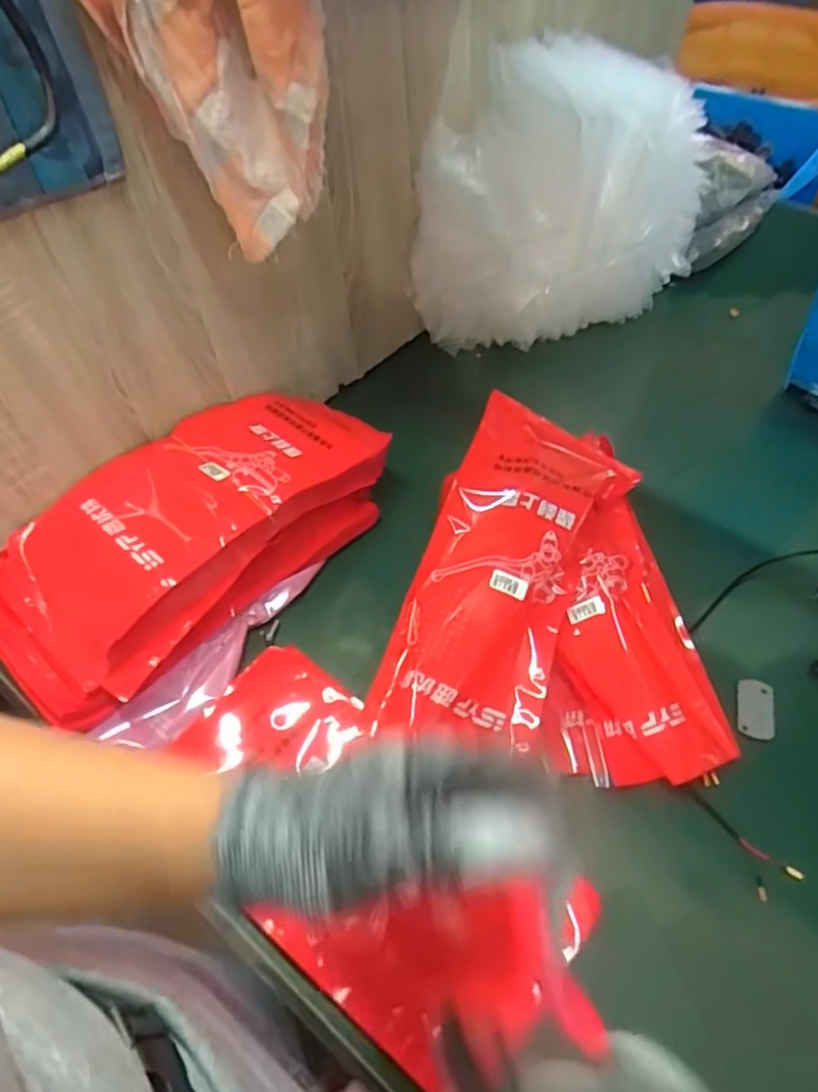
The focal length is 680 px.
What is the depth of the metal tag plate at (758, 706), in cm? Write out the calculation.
Edges: (755, 679), (756, 740)
Real size ≈ 5.1 cm
Apparent size = √((756 - 755)² + (740 - 679)²) = 61 px
Distance from the camera = focal length × real size / apparent size = 680 × 5.1 / 61 = 56.9 cm
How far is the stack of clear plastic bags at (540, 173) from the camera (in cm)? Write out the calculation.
Edges: (555, 33), (555, 340)
Real size ≈ 35.6 cm
Apparent size = 340 - 33 = 307 px
Distance from the camera = focal length × real size / apparent size = 680 × 35.6 / 307 = 78.9 cm
